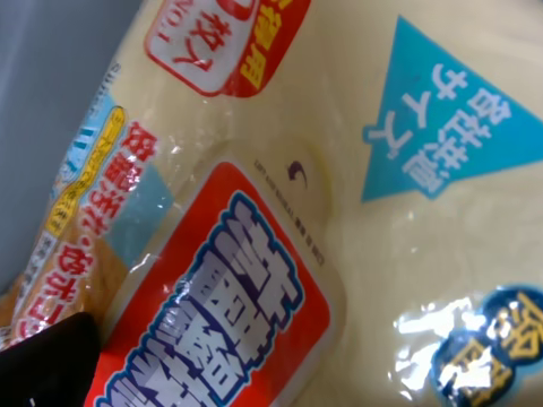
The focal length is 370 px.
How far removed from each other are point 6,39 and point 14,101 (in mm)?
18

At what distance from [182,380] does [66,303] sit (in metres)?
0.037

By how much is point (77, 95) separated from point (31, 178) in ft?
0.110

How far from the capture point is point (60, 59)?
11.6 centimetres

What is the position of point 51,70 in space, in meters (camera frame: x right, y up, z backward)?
(-0.069, 0.042, -0.117)

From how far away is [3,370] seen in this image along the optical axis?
0.225 ft

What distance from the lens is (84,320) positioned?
0.092 metres

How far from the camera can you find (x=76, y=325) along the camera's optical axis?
8.9 cm

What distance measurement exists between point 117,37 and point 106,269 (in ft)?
0.230

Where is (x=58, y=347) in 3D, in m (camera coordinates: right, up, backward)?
(-0.047, -0.032, -0.082)

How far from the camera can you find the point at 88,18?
0.373 feet

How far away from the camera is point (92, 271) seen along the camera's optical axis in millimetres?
96

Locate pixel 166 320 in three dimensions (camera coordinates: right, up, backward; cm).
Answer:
(-2.5, -2.8, -9.0)

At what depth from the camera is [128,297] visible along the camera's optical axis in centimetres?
9.3

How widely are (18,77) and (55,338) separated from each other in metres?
0.084

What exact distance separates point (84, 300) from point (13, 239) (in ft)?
0.188

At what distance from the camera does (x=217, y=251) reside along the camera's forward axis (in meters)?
0.090

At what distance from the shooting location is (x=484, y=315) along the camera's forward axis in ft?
0.254
